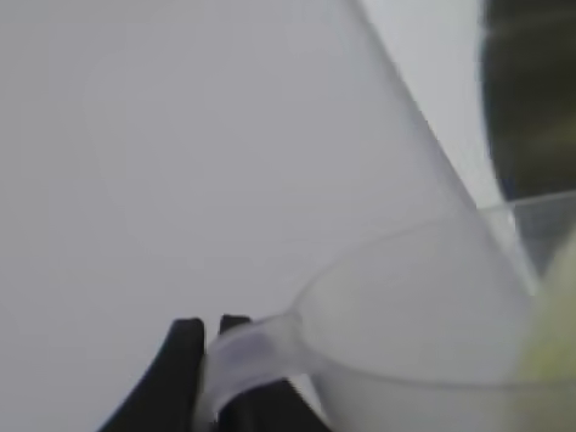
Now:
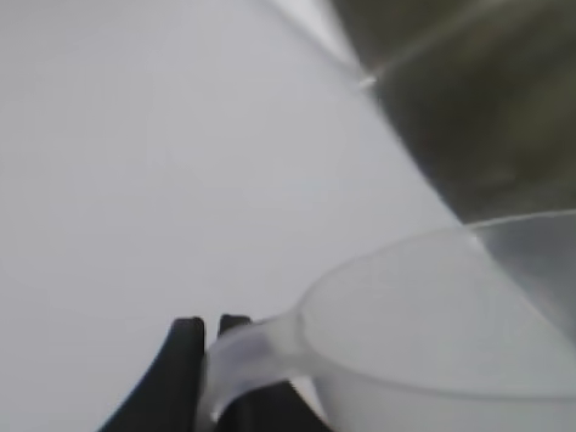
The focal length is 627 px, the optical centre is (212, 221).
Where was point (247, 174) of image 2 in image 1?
[281, 154]
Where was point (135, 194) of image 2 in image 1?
[172, 158]
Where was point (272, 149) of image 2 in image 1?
[308, 134]
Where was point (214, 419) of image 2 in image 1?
moved
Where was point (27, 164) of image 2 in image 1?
[71, 115]
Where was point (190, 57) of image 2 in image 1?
[239, 36]
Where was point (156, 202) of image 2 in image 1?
[191, 169]
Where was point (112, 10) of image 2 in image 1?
out of view
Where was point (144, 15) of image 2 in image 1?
out of view
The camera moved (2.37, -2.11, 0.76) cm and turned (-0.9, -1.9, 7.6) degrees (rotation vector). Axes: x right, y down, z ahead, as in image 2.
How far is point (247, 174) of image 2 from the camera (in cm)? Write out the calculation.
Match in image 1: (281, 154)
Lens distortion: small
Without the rotation = (281, 154) rotated by (0.9, 1.9, -7.6) degrees = (292, 134)
Parallax in x = 292 − 247 = 45 px
Pixels from centre = 292 − 212 = 80 px
Depth = (focal length × move right − pixels from centre × move ahead) / parallax = (627 × 2.37 − 80 × 0.76) / 45 = (1485.99 − 60.8) / 45 = 1425.19 / 45 = 31.7 cm
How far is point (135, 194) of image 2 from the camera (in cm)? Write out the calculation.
Match in image 1: (172, 158)
Lens distortion: small
Without the rotation = (172, 158) rotated by (0.9, 1.9, -7.6) degrees = (184, 153)
Parallax in x = 184 − 135 = 49 px
Pixels from centre = 184 − 212 = -28 px
Depth = (focal length × move right − pixels from centre × move ahead) / parallax = (627 × 2.37 − (-28) × 0.76) / 49 = (1485.99 − (-21.28)) / 49 = 1507.27 / 49 = 30.8 cm
